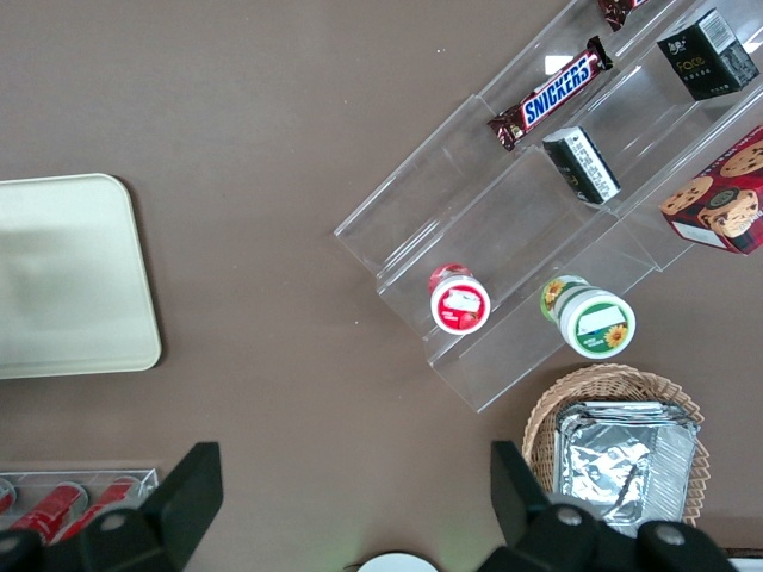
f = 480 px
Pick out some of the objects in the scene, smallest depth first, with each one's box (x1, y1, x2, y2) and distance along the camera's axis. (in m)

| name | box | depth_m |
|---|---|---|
| white cup with sunflower | [540, 275, 635, 359] | 0.357 |
| red and white cup | [429, 263, 491, 335] | 0.386 |
| small black box | [542, 126, 620, 204] | 0.415 |
| chocolate bar | [488, 37, 612, 150] | 0.484 |
| clear plastic display rack | [335, 0, 763, 411] | 0.567 |
| wicker basket | [522, 365, 709, 526] | 0.600 |

